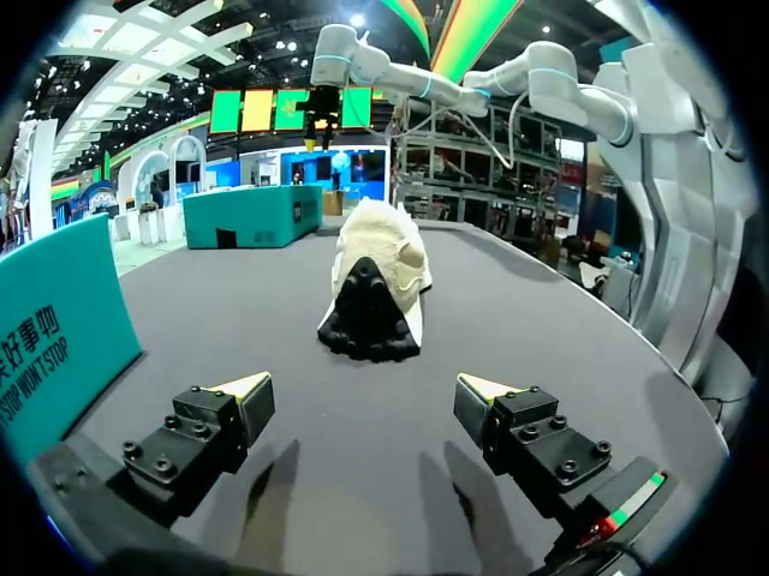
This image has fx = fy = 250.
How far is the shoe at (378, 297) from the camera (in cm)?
19.7
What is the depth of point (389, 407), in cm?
15.6
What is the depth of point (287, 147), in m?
4.966
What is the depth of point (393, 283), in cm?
18.3
